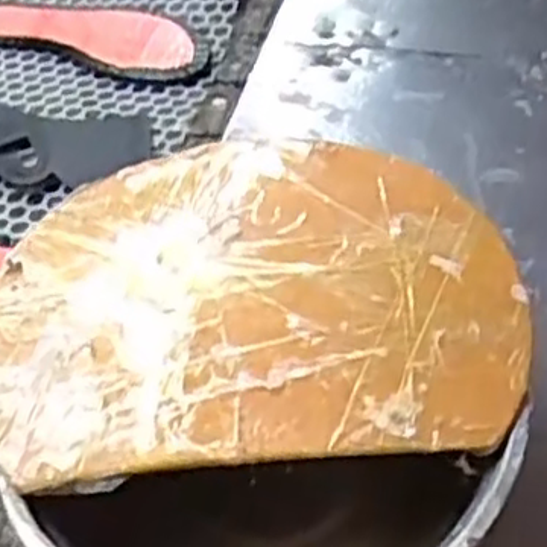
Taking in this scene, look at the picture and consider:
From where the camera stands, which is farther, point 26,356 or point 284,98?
point 284,98

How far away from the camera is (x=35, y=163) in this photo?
651 millimetres

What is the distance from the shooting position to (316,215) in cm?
45.9

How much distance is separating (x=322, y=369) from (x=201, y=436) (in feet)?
0.190

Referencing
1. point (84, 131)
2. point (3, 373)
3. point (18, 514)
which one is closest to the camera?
point (18, 514)

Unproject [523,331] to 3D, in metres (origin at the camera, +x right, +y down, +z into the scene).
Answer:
(0.109, 0.025, 0.406)

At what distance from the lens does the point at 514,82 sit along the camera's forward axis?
2.095 ft

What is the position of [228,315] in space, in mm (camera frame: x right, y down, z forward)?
(-20, 19, 421)

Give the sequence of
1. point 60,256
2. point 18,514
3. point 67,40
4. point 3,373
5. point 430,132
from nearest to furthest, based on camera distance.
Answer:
1. point 18,514
2. point 3,373
3. point 60,256
4. point 430,132
5. point 67,40

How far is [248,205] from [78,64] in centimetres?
32.9

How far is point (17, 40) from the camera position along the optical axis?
0.759 meters

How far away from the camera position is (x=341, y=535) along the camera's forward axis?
16.07 inches

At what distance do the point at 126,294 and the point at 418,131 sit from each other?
0.257m

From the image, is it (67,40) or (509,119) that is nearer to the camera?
(509,119)

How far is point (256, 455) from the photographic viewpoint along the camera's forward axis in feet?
1.231

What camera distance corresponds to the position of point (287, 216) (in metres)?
0.458

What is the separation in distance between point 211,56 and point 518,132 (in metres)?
0.259

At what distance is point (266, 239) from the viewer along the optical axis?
1.477ft

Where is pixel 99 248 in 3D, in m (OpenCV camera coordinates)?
(-0.085, -0.013, 0.458)

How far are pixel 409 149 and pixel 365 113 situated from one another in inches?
2.00

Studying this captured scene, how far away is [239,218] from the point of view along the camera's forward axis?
0.463m

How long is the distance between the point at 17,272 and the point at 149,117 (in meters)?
0.265
